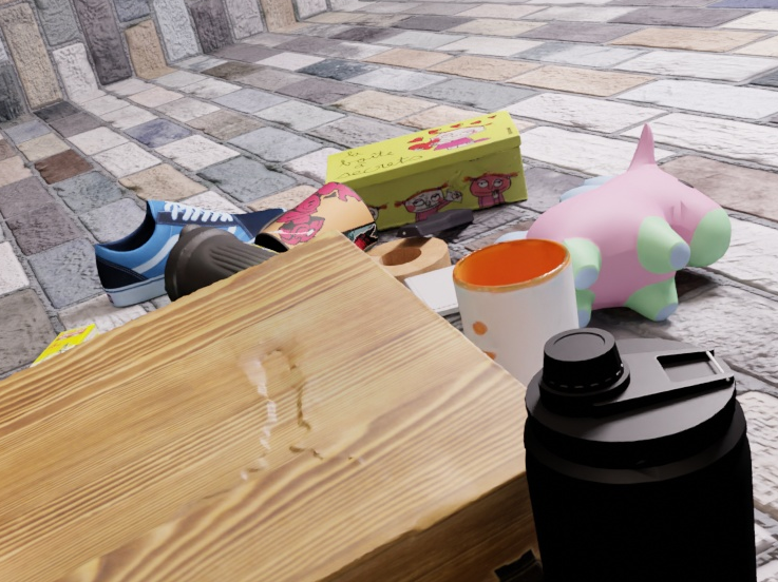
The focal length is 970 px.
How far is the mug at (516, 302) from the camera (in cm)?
70.6
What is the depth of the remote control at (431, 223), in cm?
101.0
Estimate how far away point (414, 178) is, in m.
1.081
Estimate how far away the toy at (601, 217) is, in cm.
80.1
